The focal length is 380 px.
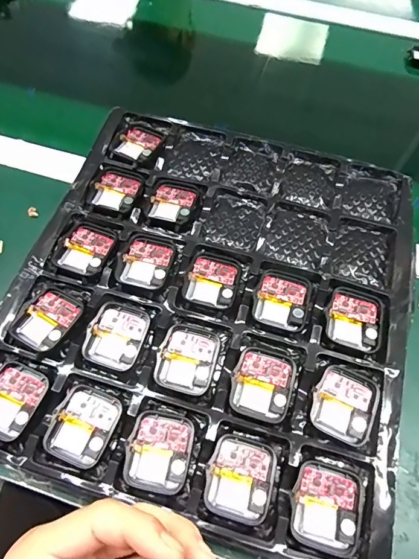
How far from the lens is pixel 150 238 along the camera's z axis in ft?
0.949

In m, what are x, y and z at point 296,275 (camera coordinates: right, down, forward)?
(0.063, -0.003, 0.278)

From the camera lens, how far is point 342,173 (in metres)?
0.325

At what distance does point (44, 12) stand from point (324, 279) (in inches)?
37.76

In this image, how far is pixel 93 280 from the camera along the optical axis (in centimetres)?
27.1

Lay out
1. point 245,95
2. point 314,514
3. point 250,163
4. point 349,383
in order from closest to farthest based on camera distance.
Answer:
point 314,514, point 349,383, point 250,163, point 245,95

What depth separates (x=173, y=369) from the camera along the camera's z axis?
0.816 feet

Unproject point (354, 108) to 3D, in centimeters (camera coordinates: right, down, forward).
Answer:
(35.3, -41.8, 93.5)

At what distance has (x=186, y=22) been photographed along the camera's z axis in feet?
3.760

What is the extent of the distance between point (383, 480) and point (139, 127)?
32.5 cm

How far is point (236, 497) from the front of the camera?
0.718 ft

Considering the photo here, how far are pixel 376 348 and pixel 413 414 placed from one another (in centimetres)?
14.5

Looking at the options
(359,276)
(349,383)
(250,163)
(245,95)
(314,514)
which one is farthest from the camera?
(245,95)

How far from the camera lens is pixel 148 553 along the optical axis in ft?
0.526

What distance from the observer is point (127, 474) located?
0.223 metres

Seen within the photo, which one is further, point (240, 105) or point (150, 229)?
point (240, 105)

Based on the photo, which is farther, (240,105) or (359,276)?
(240,105)

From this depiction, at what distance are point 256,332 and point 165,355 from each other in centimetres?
6.2

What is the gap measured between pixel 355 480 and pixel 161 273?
177 millimetres

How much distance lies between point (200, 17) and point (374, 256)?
115.1cm

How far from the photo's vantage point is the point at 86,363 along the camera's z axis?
25.2cm

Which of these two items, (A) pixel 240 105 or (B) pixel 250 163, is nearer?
(B) pixel 250 163

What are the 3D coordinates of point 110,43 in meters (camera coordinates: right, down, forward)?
(-0.264, -0.626, 1.015)
